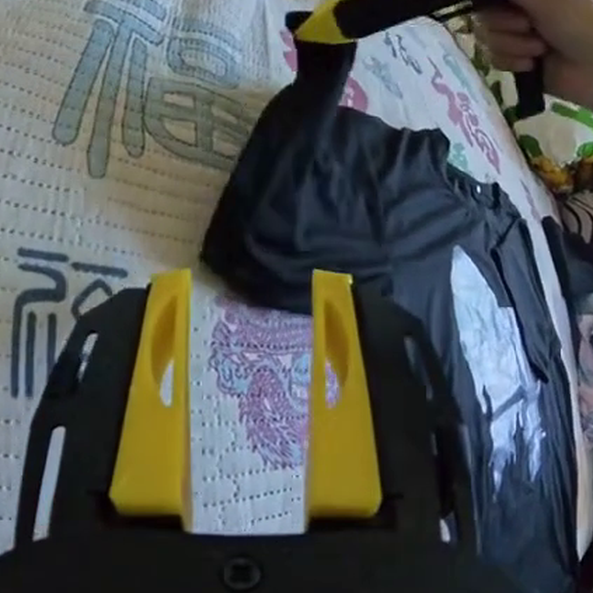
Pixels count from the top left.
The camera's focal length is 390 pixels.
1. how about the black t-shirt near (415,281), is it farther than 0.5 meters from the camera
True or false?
false
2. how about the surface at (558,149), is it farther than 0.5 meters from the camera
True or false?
true
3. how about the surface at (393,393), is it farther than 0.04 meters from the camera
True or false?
true
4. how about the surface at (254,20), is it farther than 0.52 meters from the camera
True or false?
false
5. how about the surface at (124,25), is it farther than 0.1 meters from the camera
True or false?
true
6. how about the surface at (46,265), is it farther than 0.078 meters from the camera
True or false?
true
